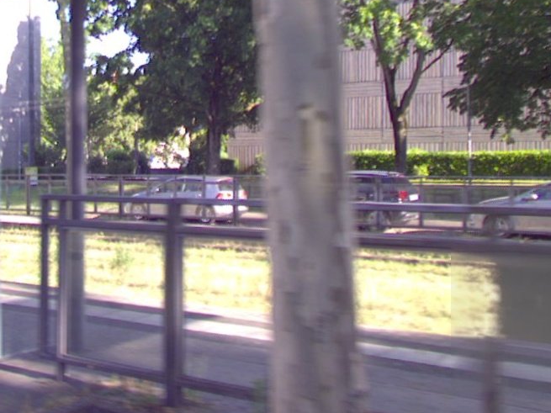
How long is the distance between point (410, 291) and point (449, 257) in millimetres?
2915

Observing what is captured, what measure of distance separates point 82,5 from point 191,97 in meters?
36.4

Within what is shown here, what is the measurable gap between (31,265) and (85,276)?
1072mm

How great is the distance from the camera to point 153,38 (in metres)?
34.0

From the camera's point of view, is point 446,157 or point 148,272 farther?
point 446,157

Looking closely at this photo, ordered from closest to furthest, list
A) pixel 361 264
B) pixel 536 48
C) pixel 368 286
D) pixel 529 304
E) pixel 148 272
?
pixel 529 304 < pixel 368 286 < pixel 148 272 < pixel 361 264 < pixel 536 48

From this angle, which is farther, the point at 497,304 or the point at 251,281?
the point at 251,281

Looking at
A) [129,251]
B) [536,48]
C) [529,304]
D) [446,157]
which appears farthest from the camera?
[446,157]

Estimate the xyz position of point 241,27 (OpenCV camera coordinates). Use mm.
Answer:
(-1280, -6306, 30564)

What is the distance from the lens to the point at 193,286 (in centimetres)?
974

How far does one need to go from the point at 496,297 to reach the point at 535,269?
2663 millimetres

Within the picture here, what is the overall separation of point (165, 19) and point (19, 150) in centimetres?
1883

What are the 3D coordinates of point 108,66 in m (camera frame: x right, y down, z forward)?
(-6.79, -5.57, 33.77)

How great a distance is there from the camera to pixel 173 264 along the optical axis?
11.7 meters

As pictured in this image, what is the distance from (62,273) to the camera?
10.7 meters

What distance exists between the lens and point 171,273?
10.7m

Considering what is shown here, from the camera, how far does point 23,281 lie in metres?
9.73

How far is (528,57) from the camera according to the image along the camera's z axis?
110ft

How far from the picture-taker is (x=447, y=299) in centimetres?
881

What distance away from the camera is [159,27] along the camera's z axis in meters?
31.2

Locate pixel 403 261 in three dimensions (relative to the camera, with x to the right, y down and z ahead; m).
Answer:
(1.65, 0.70, 12.08)

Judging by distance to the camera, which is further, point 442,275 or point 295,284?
point 442,275

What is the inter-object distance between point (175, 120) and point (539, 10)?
1495cm
